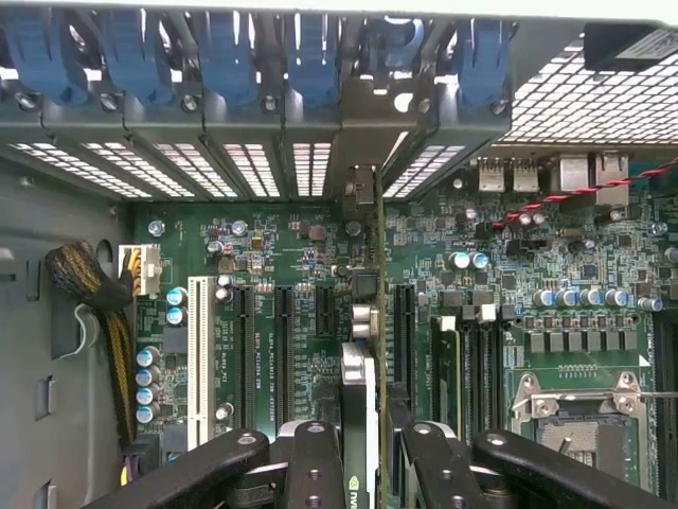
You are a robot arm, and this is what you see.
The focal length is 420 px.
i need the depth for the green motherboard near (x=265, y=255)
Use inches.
Maybe 8 in.

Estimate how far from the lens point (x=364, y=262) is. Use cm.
Estimated at 22 cm.

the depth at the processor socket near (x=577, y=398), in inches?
The processor socket near (x=577, y=398) sits about 8 in away.

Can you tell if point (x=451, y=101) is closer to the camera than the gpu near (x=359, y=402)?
yes

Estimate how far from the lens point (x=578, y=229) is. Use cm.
Somewhere near 23 cm.

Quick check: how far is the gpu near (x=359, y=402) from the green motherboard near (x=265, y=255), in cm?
That's roughly 10 cm.

